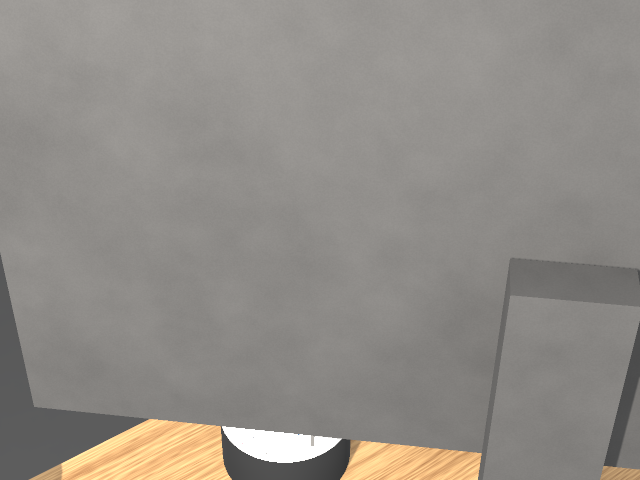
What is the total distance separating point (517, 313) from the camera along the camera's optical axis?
0.469 meters

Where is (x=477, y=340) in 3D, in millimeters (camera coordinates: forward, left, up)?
(517, -74, -47)

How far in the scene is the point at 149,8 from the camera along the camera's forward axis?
0.433 m

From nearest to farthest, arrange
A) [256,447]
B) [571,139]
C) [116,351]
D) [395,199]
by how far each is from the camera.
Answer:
[571,139], [395,199], [116,351], [256,447]

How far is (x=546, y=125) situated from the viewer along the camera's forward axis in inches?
17.38

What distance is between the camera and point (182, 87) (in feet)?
1.486

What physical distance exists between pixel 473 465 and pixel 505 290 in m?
0.290

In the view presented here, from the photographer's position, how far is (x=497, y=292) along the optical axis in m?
0.498

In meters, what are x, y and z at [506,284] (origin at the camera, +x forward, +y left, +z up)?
(0.490, -0.083, -0.020)

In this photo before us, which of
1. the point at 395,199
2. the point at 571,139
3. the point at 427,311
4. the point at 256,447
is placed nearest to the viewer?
the point at 571,139

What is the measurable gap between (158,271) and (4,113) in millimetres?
102

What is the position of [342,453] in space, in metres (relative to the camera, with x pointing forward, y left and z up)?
(0.728, -0.015, -0.142)

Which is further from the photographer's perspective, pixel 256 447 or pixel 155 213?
pixel 256 447

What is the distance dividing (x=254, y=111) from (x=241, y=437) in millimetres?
304

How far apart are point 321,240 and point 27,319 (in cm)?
16.1

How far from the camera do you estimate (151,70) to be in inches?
17.71

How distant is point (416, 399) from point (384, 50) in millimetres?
194

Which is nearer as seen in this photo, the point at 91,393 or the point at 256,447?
the point at 91,393

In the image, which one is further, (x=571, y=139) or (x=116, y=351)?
(x=116, y=351)

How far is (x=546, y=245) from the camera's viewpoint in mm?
478

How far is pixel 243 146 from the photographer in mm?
467

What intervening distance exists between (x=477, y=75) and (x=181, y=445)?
1.385ft

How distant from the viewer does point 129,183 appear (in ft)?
1.597
